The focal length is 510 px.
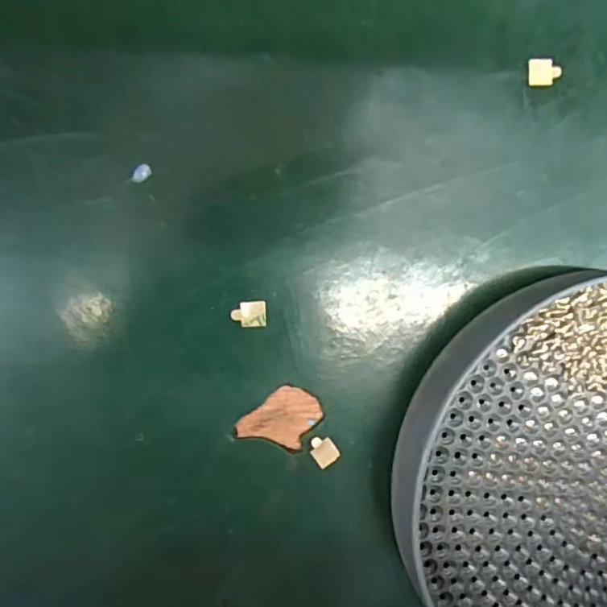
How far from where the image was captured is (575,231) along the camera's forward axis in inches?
5.53

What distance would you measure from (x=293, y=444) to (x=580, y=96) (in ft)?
0.392

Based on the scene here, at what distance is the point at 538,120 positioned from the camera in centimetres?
13.5

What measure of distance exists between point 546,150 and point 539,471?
85 mm

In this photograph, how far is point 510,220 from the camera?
0.451ft

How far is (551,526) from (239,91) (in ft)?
0.451

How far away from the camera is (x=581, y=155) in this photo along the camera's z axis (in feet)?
0.454

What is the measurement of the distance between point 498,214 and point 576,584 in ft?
0.335

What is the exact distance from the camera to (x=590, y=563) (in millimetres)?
138

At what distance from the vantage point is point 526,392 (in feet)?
0.432

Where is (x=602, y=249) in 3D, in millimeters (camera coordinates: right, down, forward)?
(83, -15, 142)

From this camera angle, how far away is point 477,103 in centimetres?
13.2

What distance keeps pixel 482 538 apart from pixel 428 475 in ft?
0.078

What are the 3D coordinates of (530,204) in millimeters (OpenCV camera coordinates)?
(61, -27, 138)

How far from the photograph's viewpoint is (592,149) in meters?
0.139

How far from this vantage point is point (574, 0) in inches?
5.20

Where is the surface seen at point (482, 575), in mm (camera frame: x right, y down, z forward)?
(47, 72, 135)
